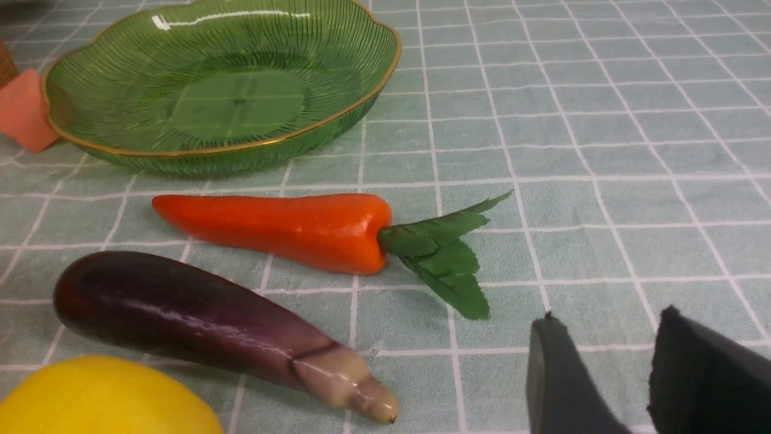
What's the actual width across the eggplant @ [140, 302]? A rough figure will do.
0.04 metres
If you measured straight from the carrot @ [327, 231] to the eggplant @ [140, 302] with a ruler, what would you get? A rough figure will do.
0.09 metres
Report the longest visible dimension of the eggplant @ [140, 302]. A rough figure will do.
0.15 metres
